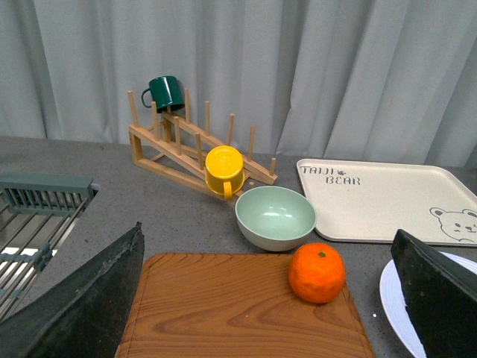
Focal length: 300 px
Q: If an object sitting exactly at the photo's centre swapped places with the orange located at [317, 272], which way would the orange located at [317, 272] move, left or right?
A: left
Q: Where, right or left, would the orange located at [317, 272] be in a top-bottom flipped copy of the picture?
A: right
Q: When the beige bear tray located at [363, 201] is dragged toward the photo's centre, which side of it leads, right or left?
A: left
